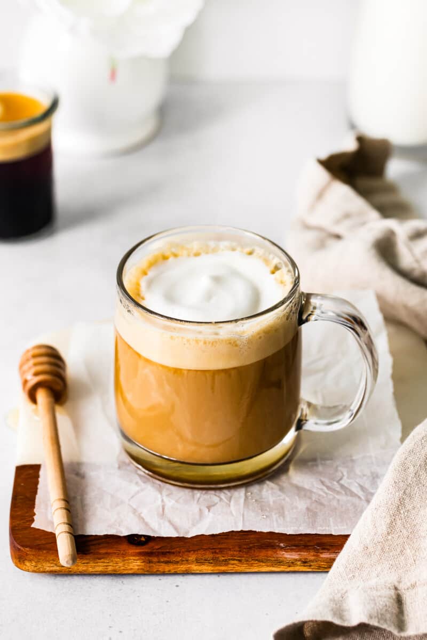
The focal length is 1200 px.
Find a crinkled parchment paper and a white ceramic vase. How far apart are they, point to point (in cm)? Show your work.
Crinkled parchment paper: pixel (253, 506), depth ~ 54.4 cm
White ceramic vase: pixel (93, 89), depth ~ 83.0 cm
Offset in the image plane ~ 26.3 cm
Depth offset = 83.0 - 54.4 = 28.6 cm
Distance = sqrt(offset in the image plane**2 + depth offset**2) = sqrt(26.3**2 + 28.6**2) = 38.9 cm
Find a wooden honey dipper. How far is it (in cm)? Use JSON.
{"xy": [46, 396], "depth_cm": 58.3}
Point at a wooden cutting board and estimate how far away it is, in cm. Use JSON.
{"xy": [160, 549], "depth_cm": 52.2}
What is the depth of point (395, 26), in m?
0.811
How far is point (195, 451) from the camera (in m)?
0.539
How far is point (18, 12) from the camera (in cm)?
92.8
